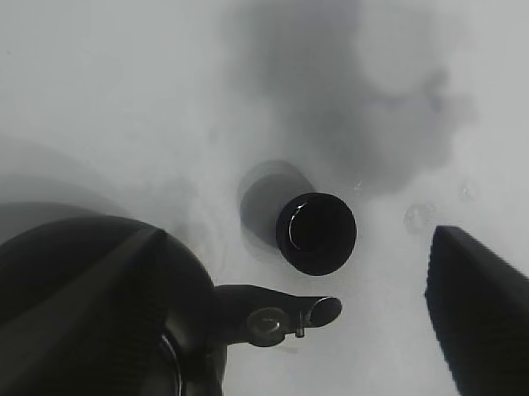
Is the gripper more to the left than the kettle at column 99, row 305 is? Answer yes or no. no
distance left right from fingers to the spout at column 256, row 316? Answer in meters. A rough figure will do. I need to move sideways to line up with the spout at column 256, row 316, and the move is 0.02 m left.
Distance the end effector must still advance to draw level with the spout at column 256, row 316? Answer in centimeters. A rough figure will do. Along the gripper's pointing direction, the spout at column 256, row 316 lies ahead of the fingertips by 11 cm.
